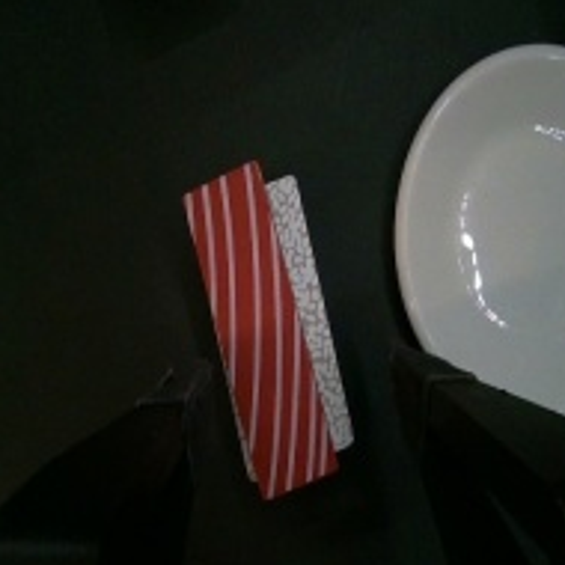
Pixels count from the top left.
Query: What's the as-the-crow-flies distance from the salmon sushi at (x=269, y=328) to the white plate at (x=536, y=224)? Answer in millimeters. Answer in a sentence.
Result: Measured in 3D, the distance from the salmon sushi at (x=269, y=328) to the white plate at (x=536, y=224) is 104 millimetres.
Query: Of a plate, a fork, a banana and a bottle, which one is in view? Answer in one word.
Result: Plate
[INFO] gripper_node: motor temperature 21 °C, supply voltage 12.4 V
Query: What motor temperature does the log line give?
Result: 21 °C
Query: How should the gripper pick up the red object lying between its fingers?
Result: Close the fingers gently on its long sides so that its layers stay together.
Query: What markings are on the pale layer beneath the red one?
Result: It is covered in small, irregular grey lines on white.
